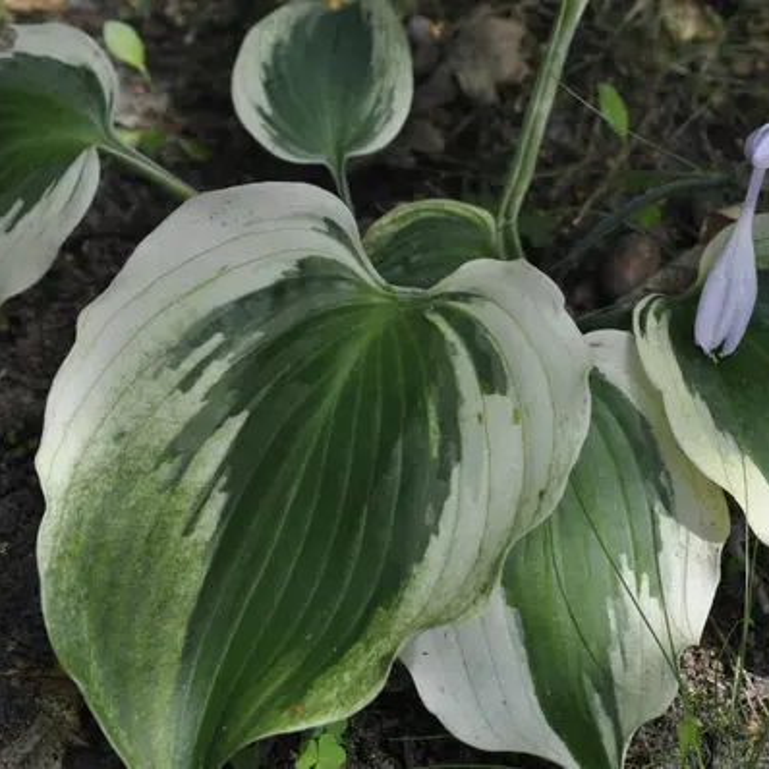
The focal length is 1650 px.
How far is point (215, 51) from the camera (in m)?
0.667
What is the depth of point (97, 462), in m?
0.439
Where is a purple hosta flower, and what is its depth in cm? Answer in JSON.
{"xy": [731, 283], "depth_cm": 46.8}
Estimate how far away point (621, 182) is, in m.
0.623
